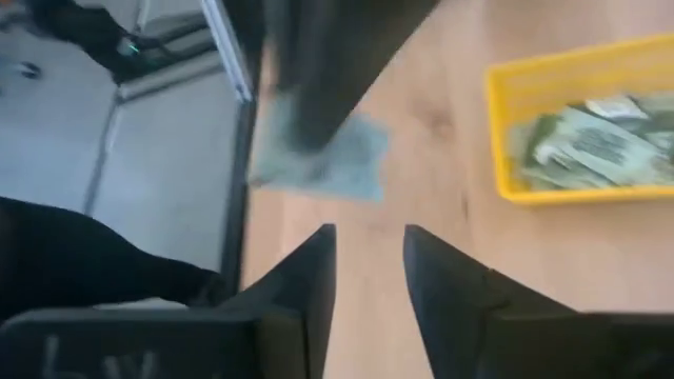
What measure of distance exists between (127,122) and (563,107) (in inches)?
73.22

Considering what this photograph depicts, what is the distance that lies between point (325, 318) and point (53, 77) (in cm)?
299.0

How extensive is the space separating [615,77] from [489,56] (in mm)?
113

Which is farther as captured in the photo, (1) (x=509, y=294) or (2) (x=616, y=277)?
(2) (x=616, y=277)

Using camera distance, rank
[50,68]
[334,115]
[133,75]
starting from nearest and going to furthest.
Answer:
1. [334,115]
2. [133,75]
3. [50,68]

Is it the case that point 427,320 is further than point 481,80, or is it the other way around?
point 481,80

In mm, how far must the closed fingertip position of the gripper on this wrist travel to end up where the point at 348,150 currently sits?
36

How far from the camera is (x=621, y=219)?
0.250 meters

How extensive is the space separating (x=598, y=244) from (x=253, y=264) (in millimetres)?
308

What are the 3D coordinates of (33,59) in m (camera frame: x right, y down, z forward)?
(-2.170, -0.923, 2.404)

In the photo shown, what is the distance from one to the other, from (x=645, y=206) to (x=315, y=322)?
293 millimetres

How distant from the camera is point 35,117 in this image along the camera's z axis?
2153 mm

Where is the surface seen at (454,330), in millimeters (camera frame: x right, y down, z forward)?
(24, 29, 69)

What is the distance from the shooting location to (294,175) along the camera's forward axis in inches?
4.79

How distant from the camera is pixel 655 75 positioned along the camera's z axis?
0.831ft

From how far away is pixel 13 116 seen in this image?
2260 millimetres

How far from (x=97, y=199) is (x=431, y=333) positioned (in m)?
1.931

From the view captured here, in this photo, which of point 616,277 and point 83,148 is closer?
point 616,277

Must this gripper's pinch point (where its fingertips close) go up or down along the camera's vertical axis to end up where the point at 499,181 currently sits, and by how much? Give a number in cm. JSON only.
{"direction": "up", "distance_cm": 2.3}

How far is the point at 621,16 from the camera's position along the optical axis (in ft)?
0.993

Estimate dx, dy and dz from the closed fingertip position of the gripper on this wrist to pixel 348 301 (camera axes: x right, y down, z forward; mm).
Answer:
(0, 84, 199)

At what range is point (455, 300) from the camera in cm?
6.9

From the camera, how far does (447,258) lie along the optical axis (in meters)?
0.079

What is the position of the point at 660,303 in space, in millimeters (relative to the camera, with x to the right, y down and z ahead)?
(218, 78, 226)

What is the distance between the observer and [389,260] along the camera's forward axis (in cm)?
30.7

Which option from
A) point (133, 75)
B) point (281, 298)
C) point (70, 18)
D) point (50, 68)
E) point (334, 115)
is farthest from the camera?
point (50, 68)

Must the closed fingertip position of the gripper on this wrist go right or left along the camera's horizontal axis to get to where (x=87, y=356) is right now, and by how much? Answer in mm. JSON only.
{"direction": "left", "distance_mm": 35}
